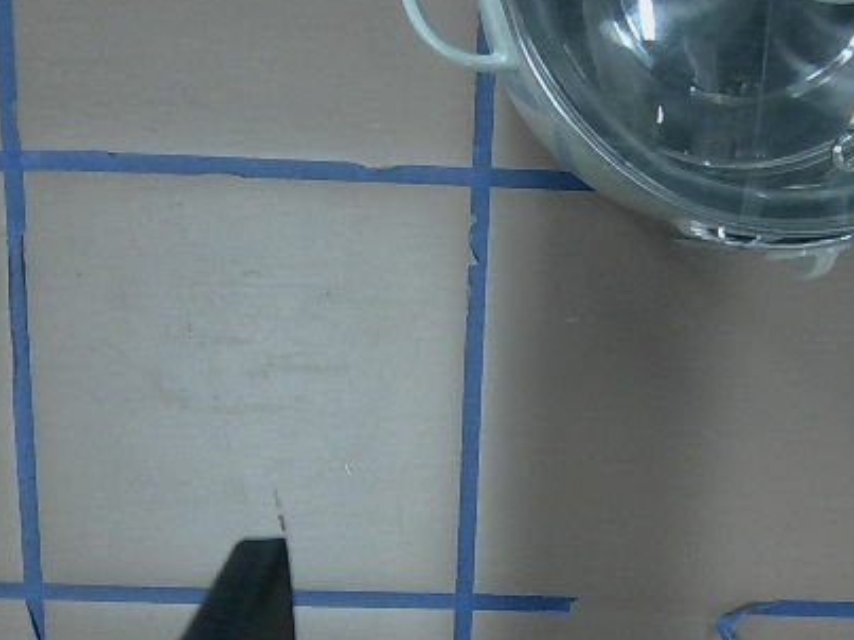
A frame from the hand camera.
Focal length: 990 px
Input: If I want the fingers aimed exactly at the lid at column 802, row 22, how do I shift them without going forward (inches)? Positive means right and up.
Output: [+4.4, +4.4]
Input: How far forward, along the gripper's axis, is the lid at column 802, row 22 from the tips of the jaws (inches)?
Output: 12.8
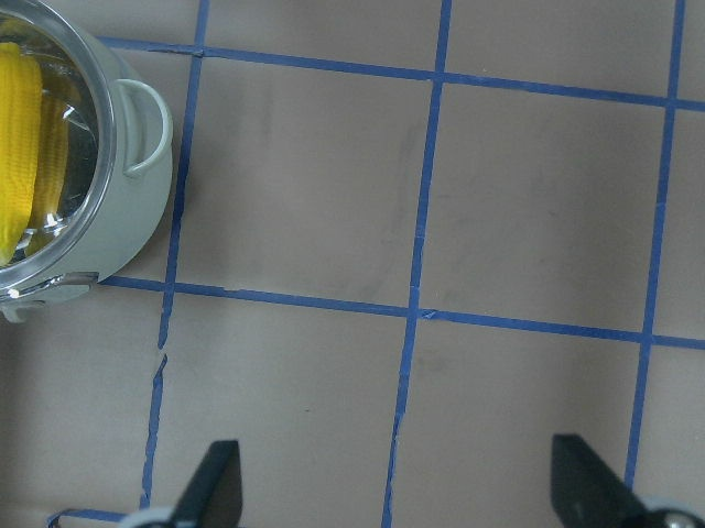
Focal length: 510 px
Input: If I want the fingers aimed exactly at the lid at column 55, row 162, how do I shift them without going forward (inches)? Positive means right and up.
Output: [-11.3, +4.7]
Input: How far forward, along the gripper's axis, is the lid at column 55, row 162 from the tips of the jaws (inches)?
Output: 12.4
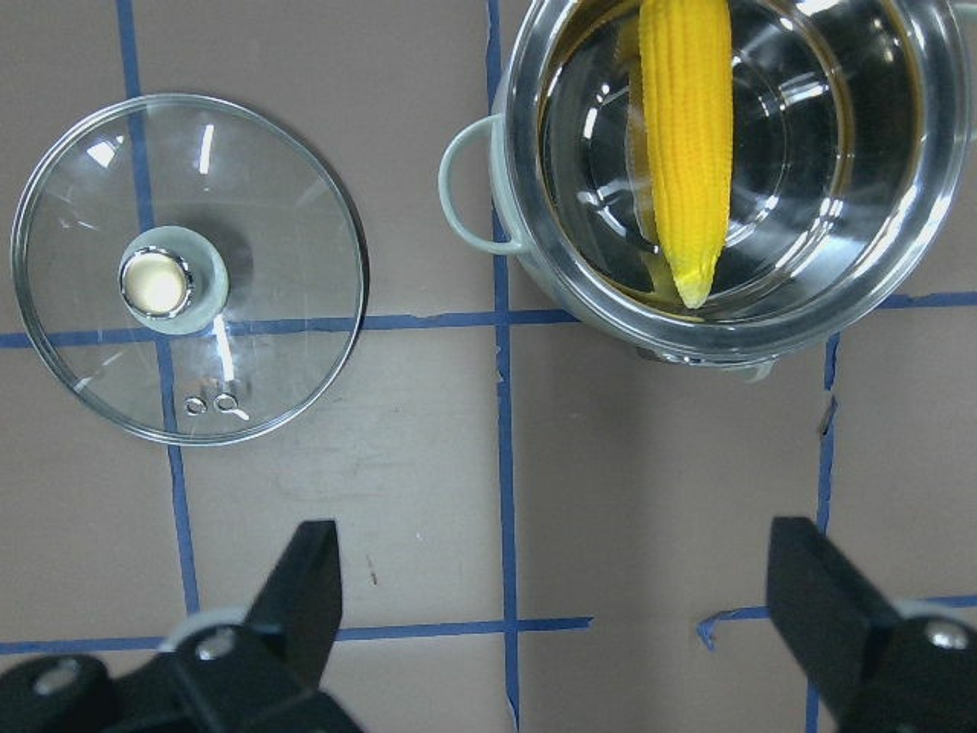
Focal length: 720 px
Input: If I want the fingers aimed exactly at the lid at column 188, row 252, how do I shift them without going forward (inches)? Use signs: + is right and up.
Output: [-8.4, +1.8]
Input: How far forward, along the gripper's axis, is the lid at column 188, row 252 from the tips of the jaws (inches)?
Output: 11.8
